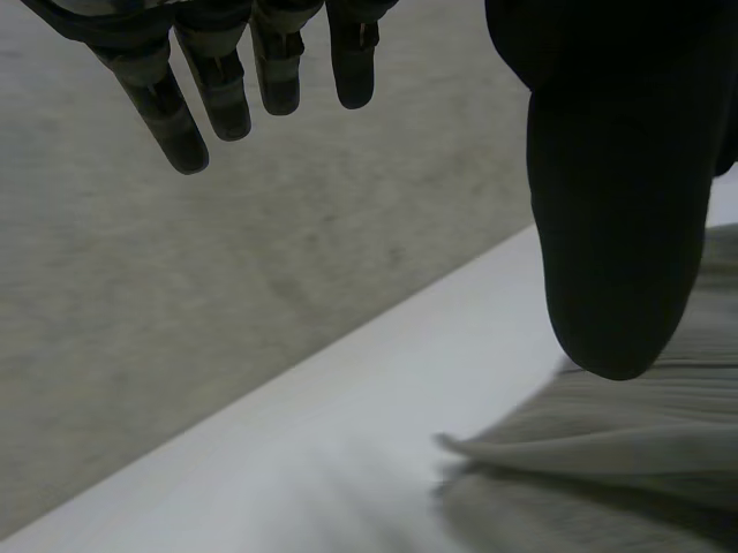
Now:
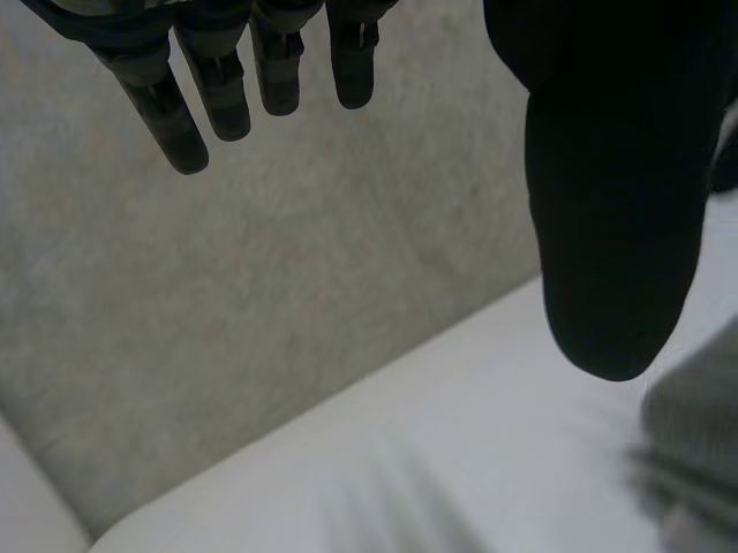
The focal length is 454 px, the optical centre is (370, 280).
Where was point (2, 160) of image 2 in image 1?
out of view
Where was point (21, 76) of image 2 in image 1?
out of view
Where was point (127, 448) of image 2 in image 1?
out of view
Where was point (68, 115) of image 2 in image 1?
out of view
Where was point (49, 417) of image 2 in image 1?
out of view
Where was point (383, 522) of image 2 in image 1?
out of view
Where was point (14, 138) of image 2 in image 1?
out of view
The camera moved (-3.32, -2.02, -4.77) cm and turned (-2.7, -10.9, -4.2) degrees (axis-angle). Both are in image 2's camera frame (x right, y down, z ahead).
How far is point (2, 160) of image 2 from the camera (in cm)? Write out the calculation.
Same point in image 1: out of view, so can't triangulate
Depth by eye ~ 53.3 cm
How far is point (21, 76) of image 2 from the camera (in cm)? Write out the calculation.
Same point in image 1: out of view, so can't triangulate
Depth by eye ~ 52.2 cm
